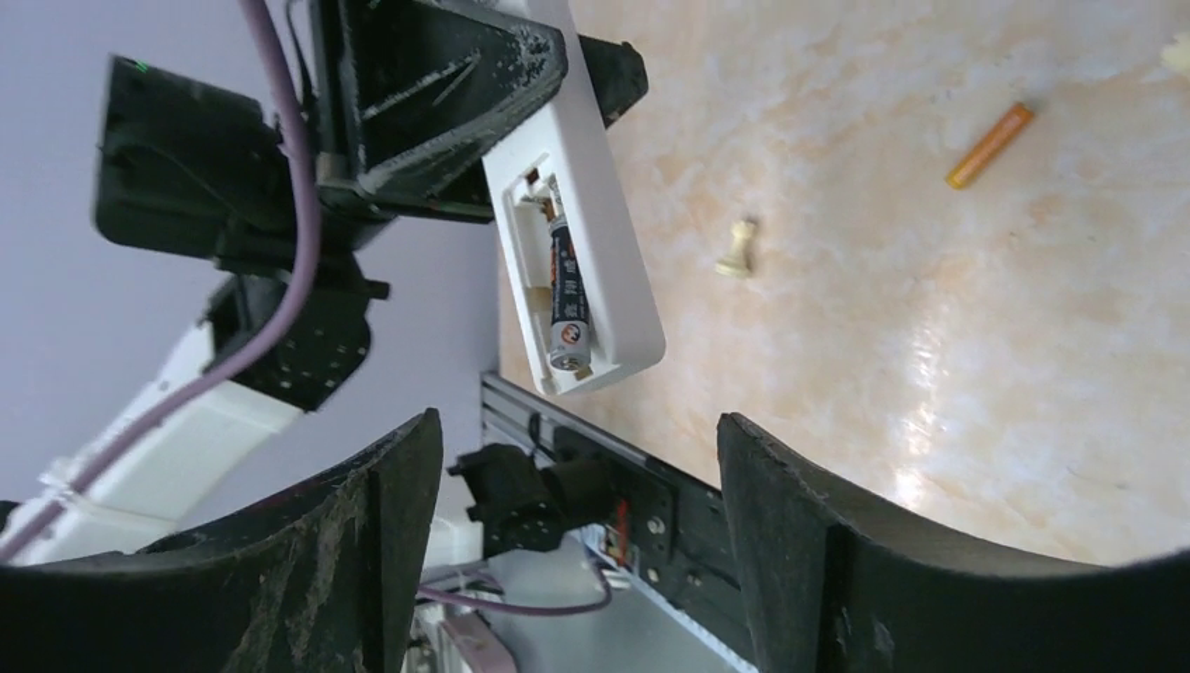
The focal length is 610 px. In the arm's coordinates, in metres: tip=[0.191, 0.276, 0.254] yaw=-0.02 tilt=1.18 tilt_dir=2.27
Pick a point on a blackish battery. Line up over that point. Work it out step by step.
Blackish battery: pixel (566, 288)
Spot straight below the gripper: (1030, 360)
Gap right in the picture ~ -0.010 m
Gap up in the picture ~ 0.034 m
Picture right, in the arm's axes = (cos(yaw), sin(yaw)) = (cos(-0.02), sin(-0.02)) = (1.000, -0.020)
Picture up, in the arm's axes = (-sin(yaw), cos(yaw)) = (0.020, 1.000)
Move = gap right * picture right + gap up * picture up = -0.010 * (1.000, -0.020) + 0.034 * (0.020, 1.000) = (-0.009, 0.034) m
Target = tip + move = (0.191, 0.276) + (-0.009, 0.034) = (0.182, 0.310) m
Distance to move = sqrt((-0.009)**2 + 0.034**2) = 0.035 m
Already lined up (within 0.02 m)? 0.035 >= 0.02, so no
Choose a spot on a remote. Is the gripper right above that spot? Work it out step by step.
Remote: pixel (606, 211)
Spot straight below the gripper: (1030, 360)
Gap right in the picture ~ -0.008 m
Gap up in the picture ~ 0.053 m
Picture right, in the arm's axes = (cos(yaw), sin(yaw)) = (cos(-0.02), sin(-0.02)) = (1.000, -0.020)
Picture up, in the arm's axes = (-sin(yaw), cos(yaw)) = (0.020, 1.000)
Move = gap right * picture right + gap up * picture up = -0.008 * (1.000, -0.020) + 0.053 * (0.020, 1.000) = (-0.007, 0.053) m
Target = tip + move = (0.191, 0.276) + (-0.007, 0.053) = (0.184, 0.329) m
Distance to move = sqrt((-0.007)**2 + 0.053**2) = 0.053 m
Lined up (within 0.02 m)? 0.053 >= 0.02, so no
